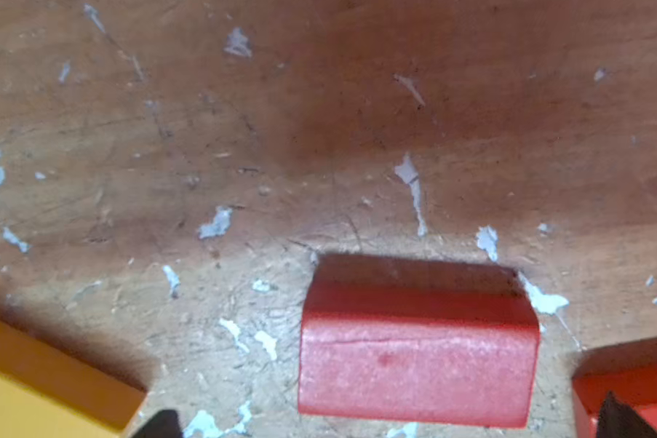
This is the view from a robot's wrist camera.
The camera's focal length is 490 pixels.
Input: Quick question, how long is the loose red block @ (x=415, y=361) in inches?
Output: 2.3
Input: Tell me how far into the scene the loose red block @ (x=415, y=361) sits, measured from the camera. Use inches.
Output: 4.9
